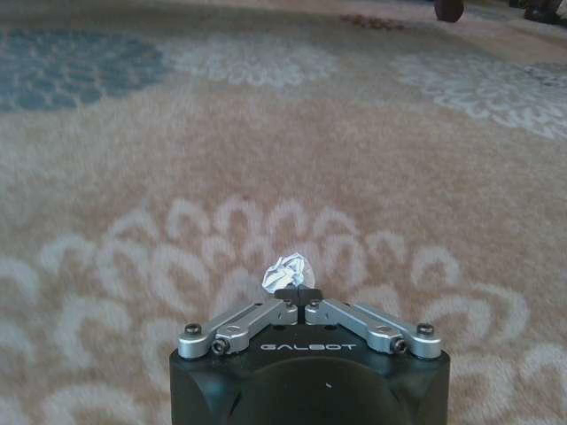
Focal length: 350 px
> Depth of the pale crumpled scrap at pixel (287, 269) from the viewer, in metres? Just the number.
0.234
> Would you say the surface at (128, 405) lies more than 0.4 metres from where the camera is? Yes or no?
No.
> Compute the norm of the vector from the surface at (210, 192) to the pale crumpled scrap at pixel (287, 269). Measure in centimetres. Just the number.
12.1
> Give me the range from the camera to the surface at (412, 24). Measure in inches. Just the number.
41.9
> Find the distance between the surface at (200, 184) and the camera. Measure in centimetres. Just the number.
32.3
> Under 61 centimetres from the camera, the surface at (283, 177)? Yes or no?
Yes.
